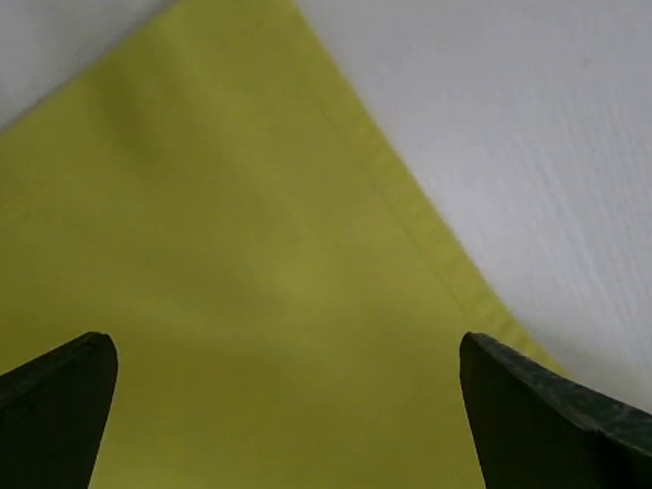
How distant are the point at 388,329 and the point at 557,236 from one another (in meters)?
0.082

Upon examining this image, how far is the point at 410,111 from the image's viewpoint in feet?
0.730

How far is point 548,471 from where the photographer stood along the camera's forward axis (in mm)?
95

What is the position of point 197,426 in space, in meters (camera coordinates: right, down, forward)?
(-0.049, 0.070, 0.222)

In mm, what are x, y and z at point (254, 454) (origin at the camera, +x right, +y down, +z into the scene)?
(-28, 83, 229)

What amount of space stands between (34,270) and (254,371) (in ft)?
0.284

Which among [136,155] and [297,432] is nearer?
[136,155]

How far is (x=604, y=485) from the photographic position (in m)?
0.078

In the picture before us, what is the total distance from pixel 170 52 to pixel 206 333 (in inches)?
3.88

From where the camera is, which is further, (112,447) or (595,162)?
(595,162)

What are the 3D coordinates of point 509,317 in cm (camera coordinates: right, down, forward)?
(7.7, 3.1, 24.9)

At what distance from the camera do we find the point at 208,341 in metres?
0.218

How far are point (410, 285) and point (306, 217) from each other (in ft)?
0.166

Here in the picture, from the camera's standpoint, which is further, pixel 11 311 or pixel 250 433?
pixel 250 433

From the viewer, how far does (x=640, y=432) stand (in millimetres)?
82

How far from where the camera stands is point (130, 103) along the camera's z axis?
197 millimetres

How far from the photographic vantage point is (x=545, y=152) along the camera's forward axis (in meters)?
0.240

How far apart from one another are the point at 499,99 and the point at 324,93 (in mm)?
69

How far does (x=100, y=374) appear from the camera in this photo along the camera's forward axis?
0.137 m

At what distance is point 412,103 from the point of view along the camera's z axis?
22.2 cm

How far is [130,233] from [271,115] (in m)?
0.064
